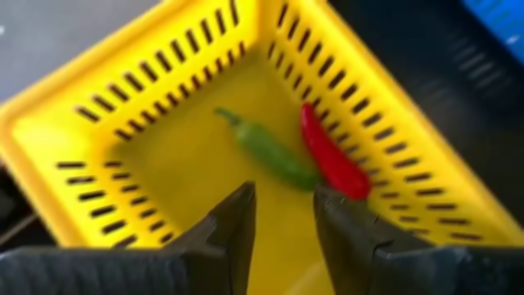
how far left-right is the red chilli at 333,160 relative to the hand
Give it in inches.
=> About 0.9 inches right, I think.
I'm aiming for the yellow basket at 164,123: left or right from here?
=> Left!
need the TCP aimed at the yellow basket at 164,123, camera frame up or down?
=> Shift up, then it points at the yellow basket at 164,123.
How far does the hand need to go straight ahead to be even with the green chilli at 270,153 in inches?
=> It's 1.1 inches.
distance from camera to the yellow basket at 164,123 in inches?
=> About 5.4 inches from the camera.
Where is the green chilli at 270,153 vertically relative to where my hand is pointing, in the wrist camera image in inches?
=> Should be 0.3 inches up.
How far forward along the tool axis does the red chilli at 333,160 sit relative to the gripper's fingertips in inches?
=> 0.9 inches from the fingertips.
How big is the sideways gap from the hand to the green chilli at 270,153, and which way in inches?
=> Estimate: 0.3 inches left.
